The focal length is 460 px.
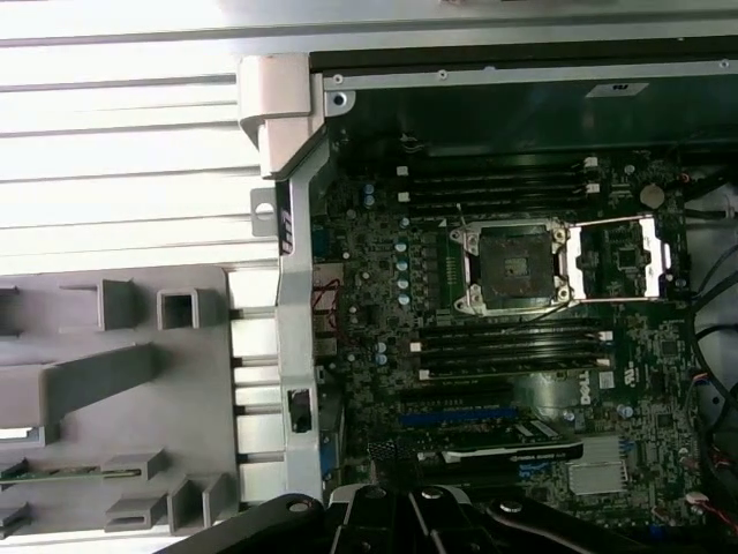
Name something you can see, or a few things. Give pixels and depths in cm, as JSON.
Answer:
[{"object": "black-centred socket", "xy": [514, 268], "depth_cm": 36.3}]

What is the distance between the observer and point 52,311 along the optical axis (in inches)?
14.63

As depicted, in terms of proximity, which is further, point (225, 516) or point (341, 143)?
point (225, 516)

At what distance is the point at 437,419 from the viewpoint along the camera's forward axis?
35.6 centimetres

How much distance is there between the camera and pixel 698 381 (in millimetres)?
357

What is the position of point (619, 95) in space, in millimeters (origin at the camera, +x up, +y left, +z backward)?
(109, -148, -264)

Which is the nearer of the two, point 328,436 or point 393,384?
point 328,436

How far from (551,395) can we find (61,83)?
1.583 feet

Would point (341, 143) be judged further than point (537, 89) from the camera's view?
Yes

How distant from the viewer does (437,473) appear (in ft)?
1.18

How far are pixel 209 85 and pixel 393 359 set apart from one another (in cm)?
27.6

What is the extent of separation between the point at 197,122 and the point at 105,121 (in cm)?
7.8

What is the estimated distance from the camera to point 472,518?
4.04 inches

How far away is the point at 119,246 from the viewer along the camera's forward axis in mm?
380

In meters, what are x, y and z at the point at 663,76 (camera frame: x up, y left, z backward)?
(0.099, -0.143, -0.218)

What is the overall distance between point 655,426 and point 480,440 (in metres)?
0.17

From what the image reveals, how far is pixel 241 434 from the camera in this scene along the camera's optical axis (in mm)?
376

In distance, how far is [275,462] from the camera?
0.38 m
